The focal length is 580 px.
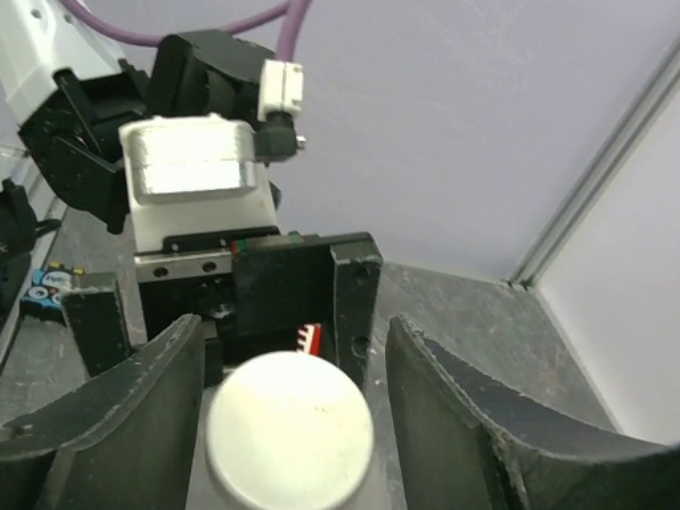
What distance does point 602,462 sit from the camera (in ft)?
0.147

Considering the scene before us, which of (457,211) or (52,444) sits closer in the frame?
(52,444)

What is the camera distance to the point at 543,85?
79.4 cm

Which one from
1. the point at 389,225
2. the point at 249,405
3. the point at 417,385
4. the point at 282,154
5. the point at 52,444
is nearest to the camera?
the point at 52,444

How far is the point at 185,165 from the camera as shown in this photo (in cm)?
18.9

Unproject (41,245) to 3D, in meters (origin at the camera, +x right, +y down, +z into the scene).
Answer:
(-0.334, -0.011, 0.620)

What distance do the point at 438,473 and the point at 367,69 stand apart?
705mm

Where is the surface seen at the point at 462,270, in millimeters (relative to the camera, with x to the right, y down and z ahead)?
(205, 26, 984)

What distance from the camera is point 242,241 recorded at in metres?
0.236

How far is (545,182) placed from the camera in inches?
35.21

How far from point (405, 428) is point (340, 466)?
0.057 ft

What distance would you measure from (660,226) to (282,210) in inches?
20.18

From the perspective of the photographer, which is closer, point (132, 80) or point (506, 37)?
point (132, 80)

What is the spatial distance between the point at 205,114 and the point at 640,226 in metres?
0.716

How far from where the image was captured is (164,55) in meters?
0.280

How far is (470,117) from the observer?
809 mm

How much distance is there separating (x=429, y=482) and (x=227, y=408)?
0.050 meters

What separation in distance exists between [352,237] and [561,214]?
0.758m

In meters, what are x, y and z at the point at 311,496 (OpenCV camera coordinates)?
(-0.006, 0.051, 0.121)

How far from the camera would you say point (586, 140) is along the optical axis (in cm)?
85.5

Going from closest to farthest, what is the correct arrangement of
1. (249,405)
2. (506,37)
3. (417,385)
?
1. (417,385)
2. (249,405)
3. (506,37)

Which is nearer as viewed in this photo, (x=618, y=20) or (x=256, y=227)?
(x=256, y=227)

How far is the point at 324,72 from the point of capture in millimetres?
738
